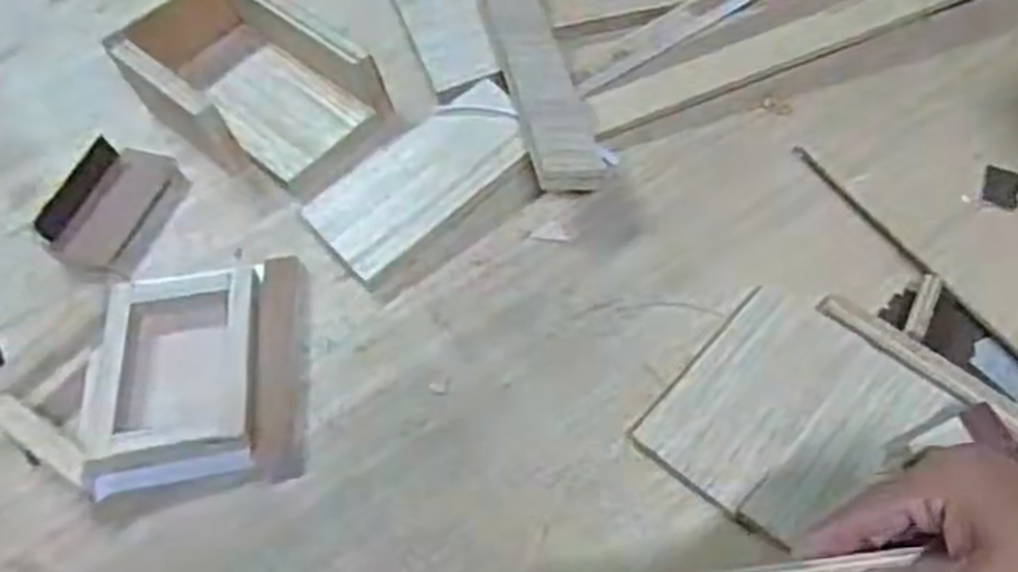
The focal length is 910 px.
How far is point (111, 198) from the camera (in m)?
0.590
